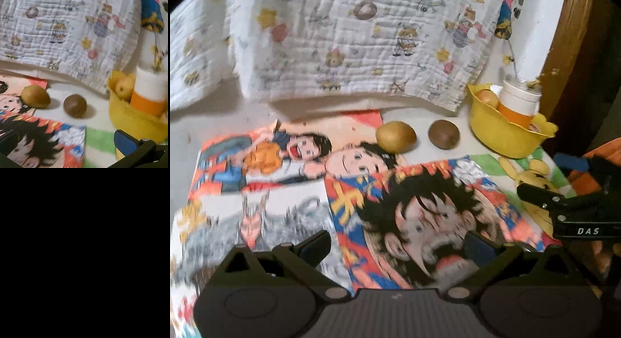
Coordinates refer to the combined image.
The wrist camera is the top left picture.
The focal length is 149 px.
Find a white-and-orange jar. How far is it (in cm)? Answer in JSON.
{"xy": [151, 91], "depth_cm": 25.0}
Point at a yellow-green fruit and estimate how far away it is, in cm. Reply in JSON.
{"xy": [35, 96], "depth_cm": 34.2}
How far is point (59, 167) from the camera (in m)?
0.226
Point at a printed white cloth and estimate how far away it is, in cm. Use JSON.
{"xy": [52, 18], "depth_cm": 33.7}
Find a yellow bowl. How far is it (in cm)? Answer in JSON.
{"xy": [138, 121], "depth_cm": 24.4}
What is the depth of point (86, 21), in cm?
32.3
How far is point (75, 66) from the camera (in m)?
0.383
